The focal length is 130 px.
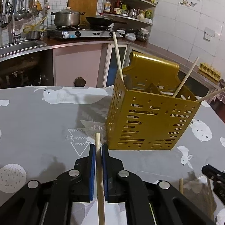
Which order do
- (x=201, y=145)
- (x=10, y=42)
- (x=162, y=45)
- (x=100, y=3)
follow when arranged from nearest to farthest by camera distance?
(x=201, y=145) < (x=10, y=42) < (x=100, y=3) < (x=162, y=45)

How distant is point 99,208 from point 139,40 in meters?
2.002

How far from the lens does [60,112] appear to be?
285 millimetres

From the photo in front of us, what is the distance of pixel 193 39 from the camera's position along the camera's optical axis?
1281mm

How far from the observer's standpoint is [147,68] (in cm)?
22.8

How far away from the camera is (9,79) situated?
1003 mm

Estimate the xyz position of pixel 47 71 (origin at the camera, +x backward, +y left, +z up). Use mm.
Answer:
(-986, 545, 362)

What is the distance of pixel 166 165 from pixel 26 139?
284mm

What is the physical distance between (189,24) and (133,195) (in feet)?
6.374

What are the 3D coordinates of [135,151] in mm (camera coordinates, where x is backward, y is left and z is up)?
(-253, -47, -77)

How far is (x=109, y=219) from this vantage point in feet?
0.476

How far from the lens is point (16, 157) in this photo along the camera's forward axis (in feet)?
0.583

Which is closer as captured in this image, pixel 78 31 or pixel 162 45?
pixel 78 31

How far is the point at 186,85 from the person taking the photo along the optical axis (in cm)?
115.8

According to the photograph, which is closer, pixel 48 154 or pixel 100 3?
pixel 48 154

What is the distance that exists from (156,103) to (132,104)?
0.037m

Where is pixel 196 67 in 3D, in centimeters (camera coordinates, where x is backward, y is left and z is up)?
(-123.1, -98.5, 51.4)

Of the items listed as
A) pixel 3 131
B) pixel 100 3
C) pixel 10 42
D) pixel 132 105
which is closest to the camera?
pixel 132 105

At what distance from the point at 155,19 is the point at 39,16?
60.10 inches

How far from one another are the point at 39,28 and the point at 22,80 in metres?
0.606

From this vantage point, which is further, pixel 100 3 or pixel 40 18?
pixel 100 3

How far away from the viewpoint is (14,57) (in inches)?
23.69

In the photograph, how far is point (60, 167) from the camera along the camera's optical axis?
0.193 m
